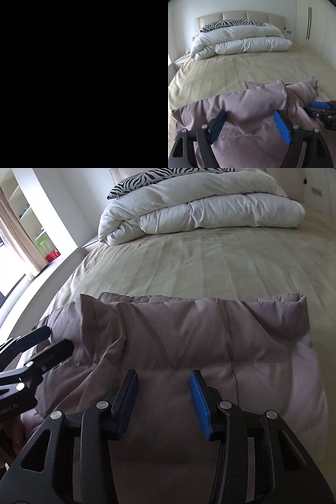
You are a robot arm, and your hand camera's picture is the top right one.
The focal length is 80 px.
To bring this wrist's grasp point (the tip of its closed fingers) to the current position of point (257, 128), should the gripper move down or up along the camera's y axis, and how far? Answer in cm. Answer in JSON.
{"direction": "down", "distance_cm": 2.9}

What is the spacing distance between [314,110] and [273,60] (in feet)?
1.531

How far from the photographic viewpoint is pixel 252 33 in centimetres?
55.6

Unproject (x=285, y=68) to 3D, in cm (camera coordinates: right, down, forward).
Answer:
(21.4, -10.1, 45.6)

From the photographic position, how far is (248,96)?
130 millimetres

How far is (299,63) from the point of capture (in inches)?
20.65

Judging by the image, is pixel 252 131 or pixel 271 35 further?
pixel 271 35

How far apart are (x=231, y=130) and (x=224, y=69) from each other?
378 millimetres

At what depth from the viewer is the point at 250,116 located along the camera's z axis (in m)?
0.114

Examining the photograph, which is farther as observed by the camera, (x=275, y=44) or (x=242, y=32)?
(x=275, y=44)

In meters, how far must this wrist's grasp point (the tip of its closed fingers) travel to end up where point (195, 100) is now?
0.258

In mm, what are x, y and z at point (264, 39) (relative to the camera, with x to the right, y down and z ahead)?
(112, -387, 602)

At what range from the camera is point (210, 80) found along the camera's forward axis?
34.6 centimetres

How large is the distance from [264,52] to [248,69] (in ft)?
1.069

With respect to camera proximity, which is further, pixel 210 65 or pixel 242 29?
pixel 242 29

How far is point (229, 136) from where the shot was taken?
0.102 meters

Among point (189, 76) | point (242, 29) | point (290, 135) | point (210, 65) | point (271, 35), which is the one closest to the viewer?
point (290, 135)

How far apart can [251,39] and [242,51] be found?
0.130m

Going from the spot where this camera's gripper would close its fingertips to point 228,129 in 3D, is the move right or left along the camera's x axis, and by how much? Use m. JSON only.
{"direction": "left", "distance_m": 0.033}

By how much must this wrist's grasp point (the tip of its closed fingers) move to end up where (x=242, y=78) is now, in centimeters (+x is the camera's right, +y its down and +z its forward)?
(-4.3, -6.7, 24.0)

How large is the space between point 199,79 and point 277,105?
1.302 ft

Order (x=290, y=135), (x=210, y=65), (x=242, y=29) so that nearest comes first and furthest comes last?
(x=290, y=135) < (x=210, y=65) < (x=242, y=29)

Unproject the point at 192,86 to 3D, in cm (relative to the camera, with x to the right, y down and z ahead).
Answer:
(-29.4, 0.6, 31.0)

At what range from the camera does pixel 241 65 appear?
0.468 metres

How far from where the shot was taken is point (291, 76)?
1.284 ft

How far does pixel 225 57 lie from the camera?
1.781 ft

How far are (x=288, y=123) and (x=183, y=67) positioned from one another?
766mm
